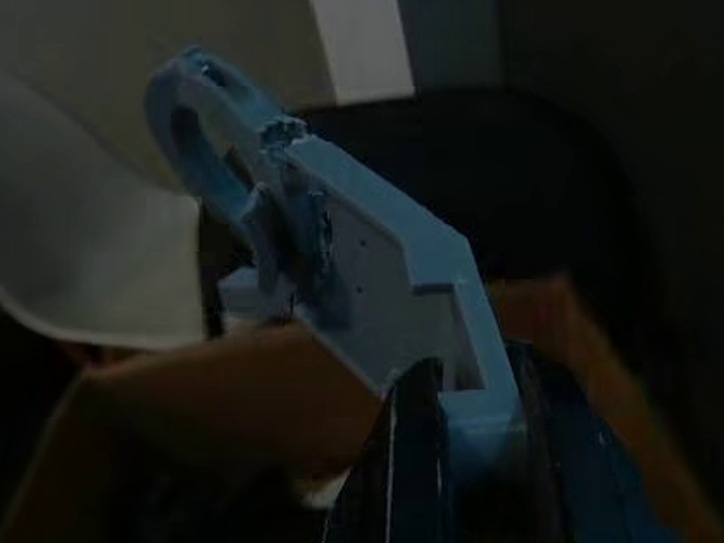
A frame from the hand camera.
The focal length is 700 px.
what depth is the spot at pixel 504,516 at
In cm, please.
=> Estimated at 8.6 centimeters.
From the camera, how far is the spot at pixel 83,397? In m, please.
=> 0.665 meters.
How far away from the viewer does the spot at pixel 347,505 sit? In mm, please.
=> Somewhere near 79 millimeters.
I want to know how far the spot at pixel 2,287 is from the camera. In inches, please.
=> Looks like 42.5 inches.
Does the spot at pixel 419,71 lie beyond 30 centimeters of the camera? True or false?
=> true
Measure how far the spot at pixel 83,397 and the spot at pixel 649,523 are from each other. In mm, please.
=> Roughly 662 millimeters.
